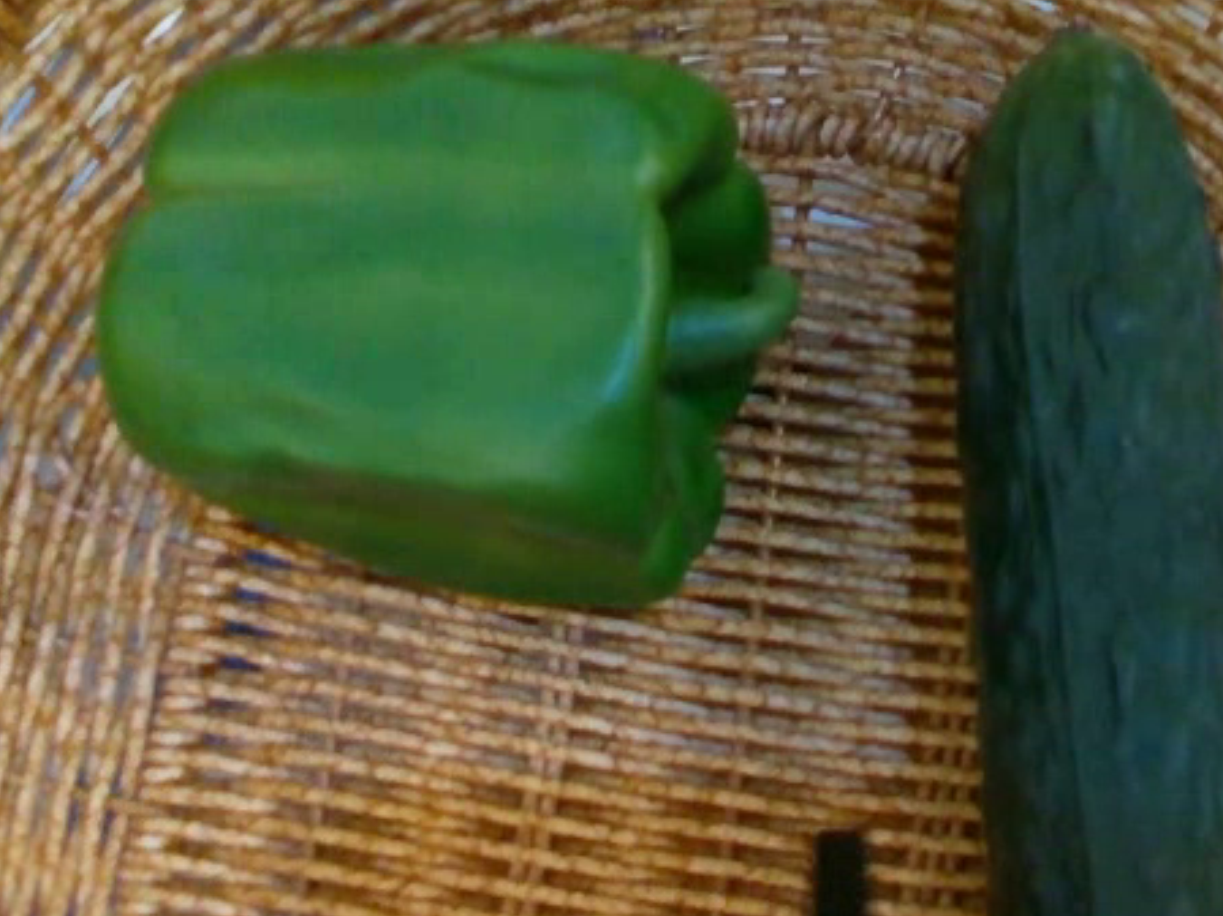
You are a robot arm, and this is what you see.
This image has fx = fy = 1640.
1. open gripper how much for the green bell pepper in mm? A rough figure will do. Format: JSON
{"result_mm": 83}
2. What's the z-distance of the cucumber from the camera in mm? A rough figure will do. Format: JSON
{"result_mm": 199}
3. the depth at the green bell pepper in mm? A rough figure will do. Format: JSON
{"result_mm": 199}
